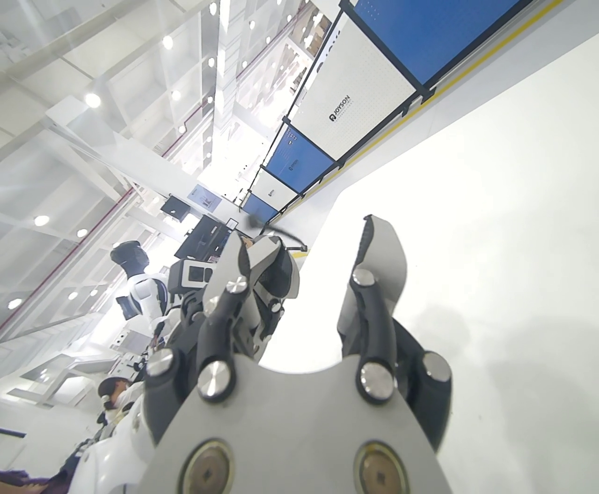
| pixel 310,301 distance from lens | 48 cm |
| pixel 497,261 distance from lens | 21 cm |
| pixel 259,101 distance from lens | 716 cm |
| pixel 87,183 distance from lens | 597 cm |
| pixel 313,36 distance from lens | 692 cm |
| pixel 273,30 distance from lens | 695 cm |
